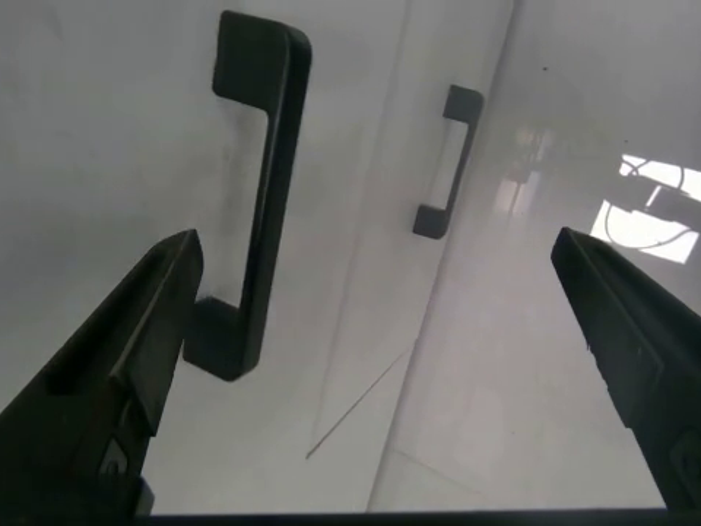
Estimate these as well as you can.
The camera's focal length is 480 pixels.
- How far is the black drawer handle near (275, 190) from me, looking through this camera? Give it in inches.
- Around 5.3 inches.
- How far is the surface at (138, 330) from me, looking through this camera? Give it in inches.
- Around 3.5 inches.
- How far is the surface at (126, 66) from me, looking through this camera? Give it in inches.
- Around 4.4 inches.
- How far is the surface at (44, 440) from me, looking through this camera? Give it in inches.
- Around 2.6 inches.
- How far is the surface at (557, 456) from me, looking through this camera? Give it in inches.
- Around 21.3 inches.
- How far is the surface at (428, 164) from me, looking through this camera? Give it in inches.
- Around 12.8 inches.
